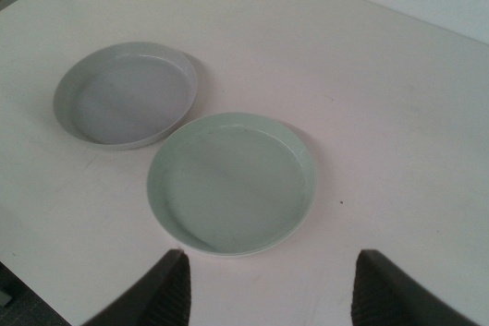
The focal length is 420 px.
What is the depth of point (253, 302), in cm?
39.7
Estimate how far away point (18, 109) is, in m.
0.562
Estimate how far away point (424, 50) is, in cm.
56.4
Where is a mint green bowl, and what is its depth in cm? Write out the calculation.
Position in the image: (233, 174)
Edges: (147, 184), (315, 184)
Apparent span = 315 − 147 = 168 px
Physical span ≈ 18.2 cm
Distance from the camera = focal length × physical span ÷ apparent span = 420 × 18.2 ÷ 168 = 45.5 cm
